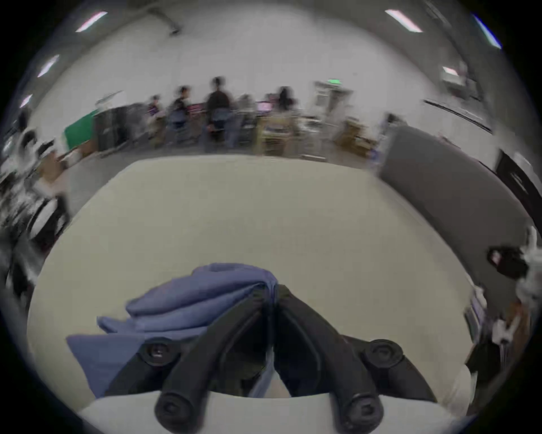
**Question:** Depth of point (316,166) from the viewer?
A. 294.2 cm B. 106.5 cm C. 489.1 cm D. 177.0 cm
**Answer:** B. 106.5 cm

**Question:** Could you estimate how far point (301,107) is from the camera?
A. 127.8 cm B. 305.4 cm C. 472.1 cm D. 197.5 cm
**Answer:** C. 472.1 cm

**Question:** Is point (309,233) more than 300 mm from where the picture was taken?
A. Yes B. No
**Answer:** A. Yes

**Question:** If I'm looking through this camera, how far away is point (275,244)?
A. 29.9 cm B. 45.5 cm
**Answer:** B. 45.5 cm

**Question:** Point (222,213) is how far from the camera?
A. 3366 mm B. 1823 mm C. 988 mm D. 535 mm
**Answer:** D. 535 mm

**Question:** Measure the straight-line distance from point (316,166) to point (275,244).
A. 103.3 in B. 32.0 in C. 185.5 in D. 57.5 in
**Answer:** B. 32.0 in

